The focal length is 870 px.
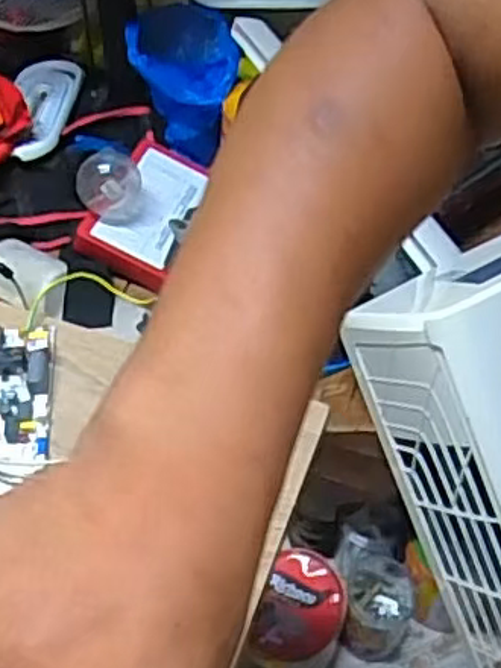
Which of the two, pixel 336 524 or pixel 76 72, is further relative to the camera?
pixel 76 72

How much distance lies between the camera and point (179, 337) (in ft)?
0.941

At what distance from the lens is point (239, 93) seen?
1364mm

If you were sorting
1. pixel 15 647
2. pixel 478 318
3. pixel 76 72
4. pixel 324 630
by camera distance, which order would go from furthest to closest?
pixel 76 72 → pixel 324 630 → pixel 478 318 → pixel 15 647

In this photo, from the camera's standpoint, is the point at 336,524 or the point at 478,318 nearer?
the point at 478,318

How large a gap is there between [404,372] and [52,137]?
0.739 meters

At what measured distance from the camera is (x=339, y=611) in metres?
1.269

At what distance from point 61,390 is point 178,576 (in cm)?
56.5

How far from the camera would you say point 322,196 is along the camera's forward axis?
312 mm

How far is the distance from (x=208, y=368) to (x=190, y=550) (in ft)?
0.188

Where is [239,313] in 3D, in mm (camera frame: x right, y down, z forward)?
(-4, -7, 292)

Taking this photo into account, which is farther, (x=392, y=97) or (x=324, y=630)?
(x=324, y=630)

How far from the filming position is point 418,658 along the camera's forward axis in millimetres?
1381

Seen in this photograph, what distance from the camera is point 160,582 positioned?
25.1cm

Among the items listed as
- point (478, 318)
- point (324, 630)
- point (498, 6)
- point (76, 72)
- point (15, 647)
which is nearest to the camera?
point (15, 647)

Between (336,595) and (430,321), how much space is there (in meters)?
0.522

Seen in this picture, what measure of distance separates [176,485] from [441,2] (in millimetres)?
206

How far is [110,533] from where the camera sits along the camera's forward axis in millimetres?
256

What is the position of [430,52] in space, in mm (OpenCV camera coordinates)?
(68, -108, 327)

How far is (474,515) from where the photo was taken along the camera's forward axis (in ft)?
3.311

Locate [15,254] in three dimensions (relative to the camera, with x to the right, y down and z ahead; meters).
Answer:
(-0.345, -0.118, 1.254)

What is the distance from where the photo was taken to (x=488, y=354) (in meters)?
0.936
